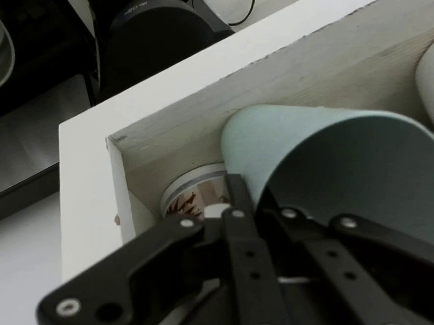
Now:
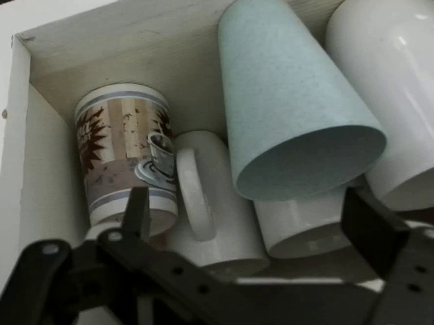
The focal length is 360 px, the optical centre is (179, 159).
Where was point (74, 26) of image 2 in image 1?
[164, 118]
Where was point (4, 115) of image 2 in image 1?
[117, 222]
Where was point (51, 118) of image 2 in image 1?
[141, 212]
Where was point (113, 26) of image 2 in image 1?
[200, 111]
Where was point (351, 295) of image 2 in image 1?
on the gripper
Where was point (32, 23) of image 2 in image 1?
[123, 123]
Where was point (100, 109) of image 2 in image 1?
[192, 194]
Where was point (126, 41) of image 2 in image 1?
[213, 123]
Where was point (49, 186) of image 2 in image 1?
hidden
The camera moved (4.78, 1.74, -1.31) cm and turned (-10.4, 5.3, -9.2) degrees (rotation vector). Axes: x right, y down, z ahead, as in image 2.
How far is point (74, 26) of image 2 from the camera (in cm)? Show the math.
Same point in image 1: (164, 118)
Lens distortion: small
Without the rotation = (164, 118) rotated by (10.4, -5.3, 9.2) degrees = (142, 45)
Parallax in x = 142 − 74 = 68 px
Pixels from centre = 142 − 179 = -37 px
Depth = (focal length × move right − pixels from centre × move ahead) / parallax = (360 × 4.78 − (-37) × (-1.31)) / 68 = (1720.8 − 48.47) / 68 = 1672.33 / 68 = 24.6 cm
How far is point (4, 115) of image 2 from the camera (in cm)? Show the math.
Same point in image 1: (117, 222)
Lens distortion: small
Without the rotation = (117, 222) rotated by (10.4, -5.3, 9.2) degrees = (79, 143)
Parallax in x = 79 − 4 = 75 px
Pixels from centre = 79 − 179 = -100 px
Depth = (focal length × move right − pixels from centre × move ahead) / parallax = (360 × 4.78 − (-100) × (-1.31)) / 75 = (1720.8 − 131) / 75 = 1589.8 / 75 = 21.2 cm
